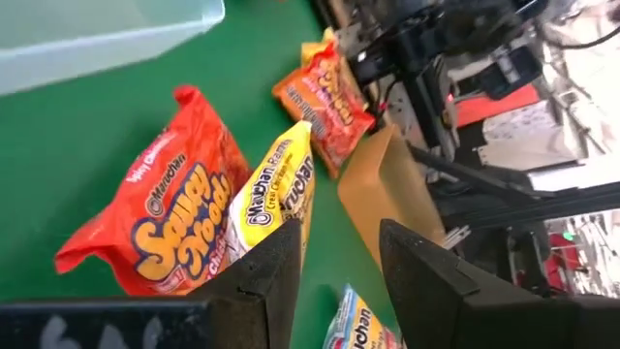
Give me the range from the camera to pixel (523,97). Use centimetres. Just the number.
454.4
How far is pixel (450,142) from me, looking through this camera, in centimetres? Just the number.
102.2
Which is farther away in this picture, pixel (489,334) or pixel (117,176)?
pixel (117,176)
